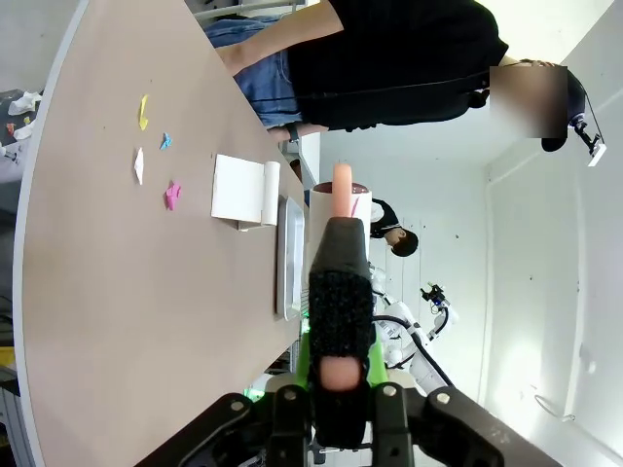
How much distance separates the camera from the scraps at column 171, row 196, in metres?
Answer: 0.410 metres.
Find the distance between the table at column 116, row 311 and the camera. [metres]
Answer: 0.305 metres.
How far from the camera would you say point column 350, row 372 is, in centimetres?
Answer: 10.4 centimetres.
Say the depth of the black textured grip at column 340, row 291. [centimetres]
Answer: 10.0 centimetres.
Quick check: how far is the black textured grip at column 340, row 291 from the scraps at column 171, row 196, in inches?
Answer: 14.4 inches.
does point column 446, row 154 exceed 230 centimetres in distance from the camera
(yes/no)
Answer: Yes.
